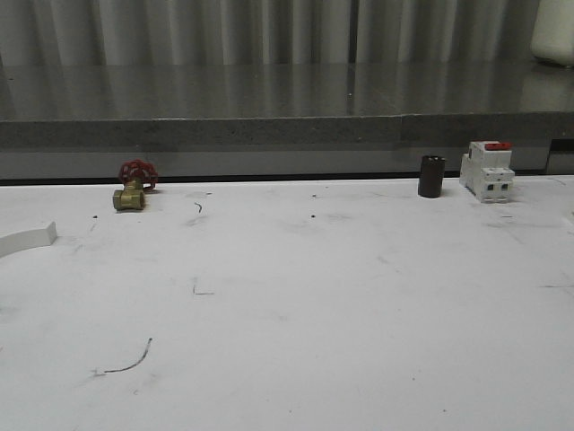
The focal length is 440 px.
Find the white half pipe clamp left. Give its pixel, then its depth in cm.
(11, 243), 46.9 cm
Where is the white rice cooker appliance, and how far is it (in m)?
(552, 38), 1.013 m
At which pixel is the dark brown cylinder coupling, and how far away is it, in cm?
(430, 178), 57.8 cm
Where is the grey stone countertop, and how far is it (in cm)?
(44, 107), 128.2 cm
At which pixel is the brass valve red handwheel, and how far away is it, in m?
(139, 178), 0.602 m
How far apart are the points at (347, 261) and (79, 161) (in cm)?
44.5
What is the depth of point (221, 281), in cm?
42.3
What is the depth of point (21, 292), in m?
0.410
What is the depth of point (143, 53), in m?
1.238
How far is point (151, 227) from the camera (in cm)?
52.8
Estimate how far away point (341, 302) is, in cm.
38.9
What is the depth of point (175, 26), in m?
1.180
